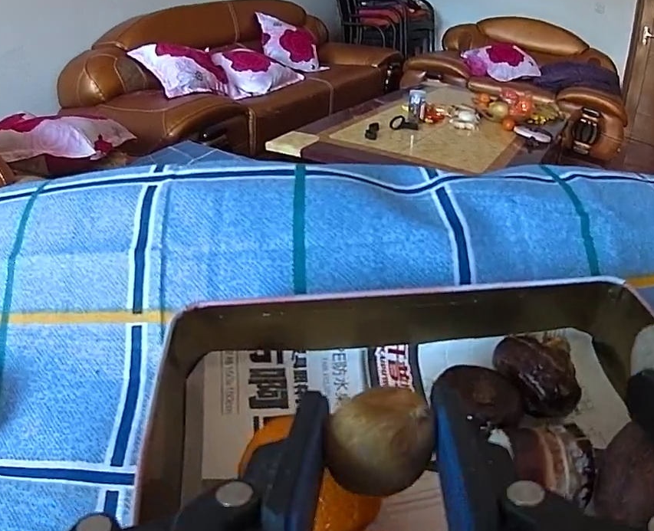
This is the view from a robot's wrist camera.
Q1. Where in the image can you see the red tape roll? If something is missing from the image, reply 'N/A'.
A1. N/A

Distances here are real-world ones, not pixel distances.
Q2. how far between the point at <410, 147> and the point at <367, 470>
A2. 1388 millimetres

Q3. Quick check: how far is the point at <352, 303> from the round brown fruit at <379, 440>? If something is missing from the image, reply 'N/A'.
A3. 89 millimetres

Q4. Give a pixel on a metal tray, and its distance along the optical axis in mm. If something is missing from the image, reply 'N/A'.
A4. <393, 300>, 185 millimetres

